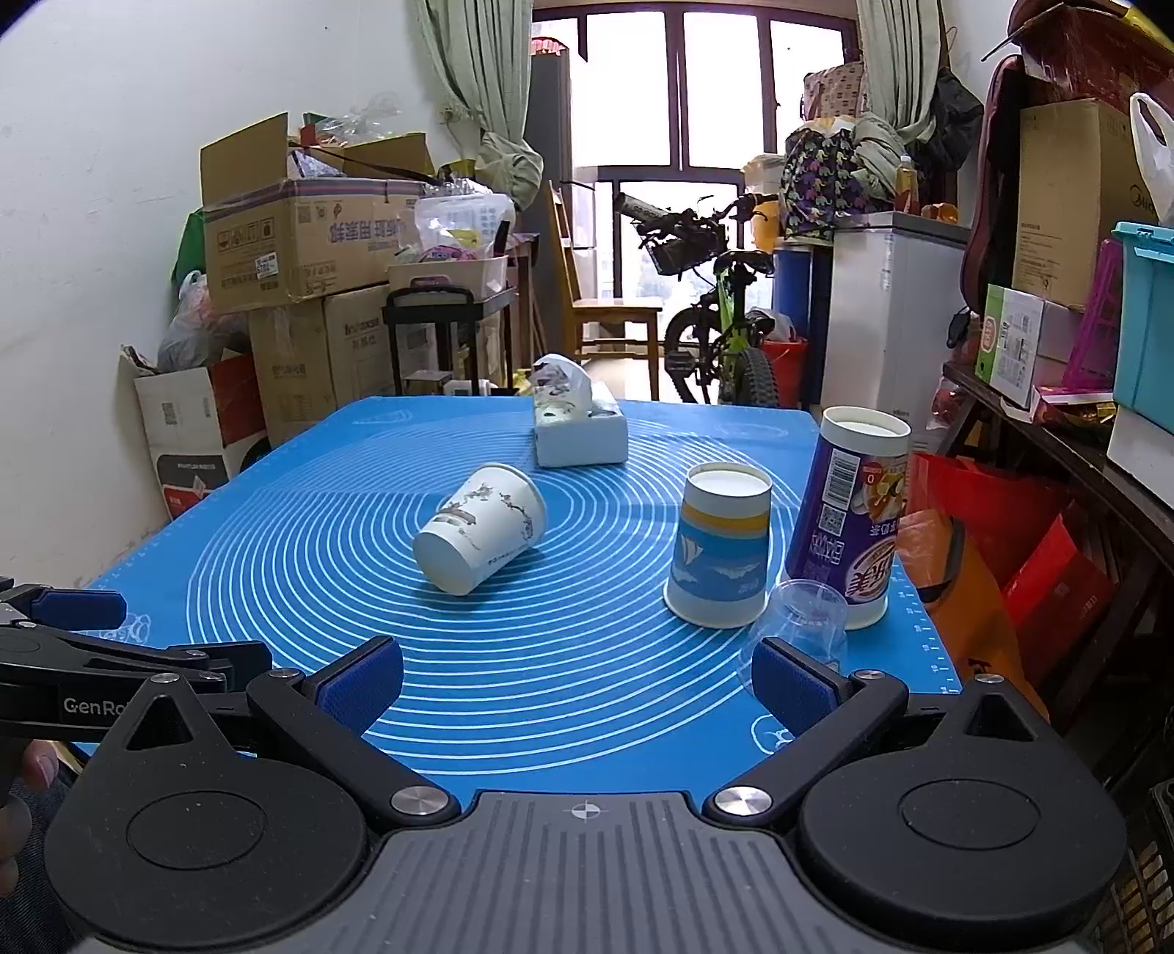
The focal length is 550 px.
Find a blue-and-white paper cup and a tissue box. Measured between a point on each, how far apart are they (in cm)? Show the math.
Blue-and-white paper cup: pixel (723, 556), depth ≈ 28.6 cm
Tissue box: pixel (580, 430), depth ≈ 49.2 cm
Gap in the image plane ≈ 12.6 cm
Depth gap = 49.2 - 28.6 = 20.6 cm
Distance = √(gap in the image plane² + depth gap²) = √(12.6² + 20.6²) = 24.1 cm
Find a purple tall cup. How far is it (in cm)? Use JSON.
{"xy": [852, 518], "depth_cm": 27.0}
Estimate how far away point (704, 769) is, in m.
0.21
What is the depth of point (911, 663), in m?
0.26
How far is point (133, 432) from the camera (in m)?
0.98
